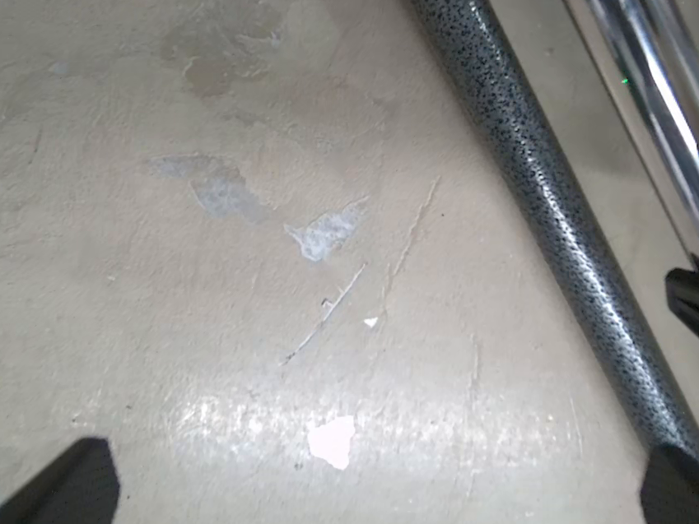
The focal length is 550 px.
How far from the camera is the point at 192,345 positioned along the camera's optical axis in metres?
0.19

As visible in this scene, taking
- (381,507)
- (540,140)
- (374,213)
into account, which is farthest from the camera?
(381,507)

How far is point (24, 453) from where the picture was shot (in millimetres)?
190

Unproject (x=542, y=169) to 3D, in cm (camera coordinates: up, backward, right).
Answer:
(2.8, -17.0, 6.1)

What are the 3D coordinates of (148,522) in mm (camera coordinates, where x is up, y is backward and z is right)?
(-77, -202, -64)

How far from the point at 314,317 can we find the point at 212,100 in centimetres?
7.6

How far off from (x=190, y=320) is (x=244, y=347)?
2.0cm

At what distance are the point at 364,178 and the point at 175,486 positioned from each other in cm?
11.3

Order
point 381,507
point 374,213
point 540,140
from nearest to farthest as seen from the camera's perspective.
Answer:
point 540,140 < point 374,213 < point 381,507

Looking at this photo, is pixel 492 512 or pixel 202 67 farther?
pixel 492 512

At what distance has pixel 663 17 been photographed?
11.7cm

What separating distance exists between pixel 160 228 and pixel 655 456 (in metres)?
0.15

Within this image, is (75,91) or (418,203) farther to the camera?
(418,203)

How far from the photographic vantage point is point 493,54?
157 millimetres

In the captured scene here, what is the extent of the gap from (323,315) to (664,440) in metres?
0.13

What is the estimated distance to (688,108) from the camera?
122 mm

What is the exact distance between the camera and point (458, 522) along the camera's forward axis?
221 millimetres

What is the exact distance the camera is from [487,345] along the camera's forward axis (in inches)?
8.20

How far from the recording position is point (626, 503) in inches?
9.13

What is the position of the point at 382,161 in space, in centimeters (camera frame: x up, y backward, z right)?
(3.3, -18.7, 1.1)

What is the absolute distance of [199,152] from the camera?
0.18 m

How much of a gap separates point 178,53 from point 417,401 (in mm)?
139
